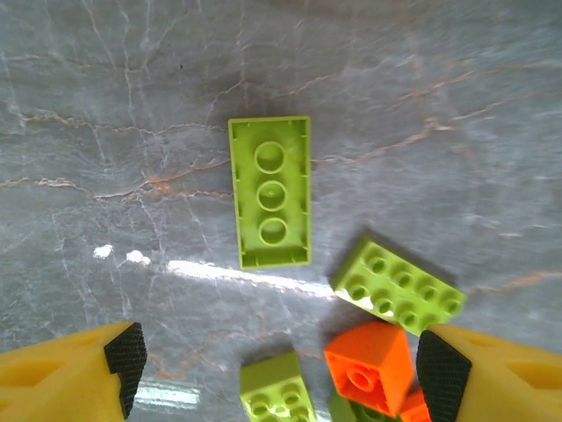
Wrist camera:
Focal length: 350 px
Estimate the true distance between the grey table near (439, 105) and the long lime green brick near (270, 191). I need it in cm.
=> Estimated: 8.5 cm.
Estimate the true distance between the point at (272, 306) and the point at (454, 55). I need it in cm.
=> Estimated: 14.2 cm.
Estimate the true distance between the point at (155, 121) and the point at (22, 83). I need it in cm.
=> Estimated: 5.1 cm.
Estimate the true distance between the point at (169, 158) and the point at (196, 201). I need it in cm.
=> Estimated: 2.2 cm.
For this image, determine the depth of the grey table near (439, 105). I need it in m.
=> It's 0.153 m away.
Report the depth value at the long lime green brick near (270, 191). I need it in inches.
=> 5.8 in or so.
